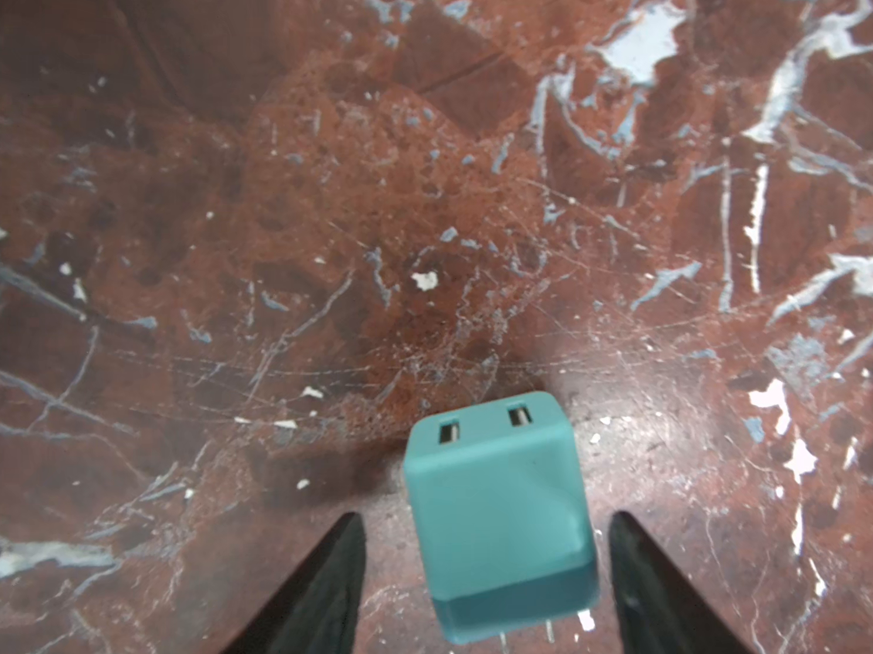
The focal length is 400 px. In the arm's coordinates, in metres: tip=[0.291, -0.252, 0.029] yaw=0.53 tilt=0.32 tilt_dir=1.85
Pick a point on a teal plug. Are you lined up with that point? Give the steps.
Teal plug: at (491, 460)
Where the gripper would land: (484, 539)
Gap right in the picture: about 0.000 m
Gap up in the picture: about 0.026 m
Picture right, in the arm's axes = (cos(yaw), sin(yaw)) = (cos(0.53), sin(0.53)) = (0.863, 0.506)
Picture up, in the arm's axes = (-sin(yaw), cos(yaw)) = (-0.506, 0.863)
Move = gap right * picture right + gap up * picture up = 0.000 * (0.863, 0.506) + 0.026 * (-0.506, 0.863) = (-0.013, 0.022) m
Goal = tip + move = (0.291, -0.252) + (-0.013, 0.022) = (0.278, -0.230) m
Length of the move = sqrt((-0.013)^2 + 0.022^2) = 0.026 m
Lined up (within 0.02 m)? 0.026 >= 0.02, so no
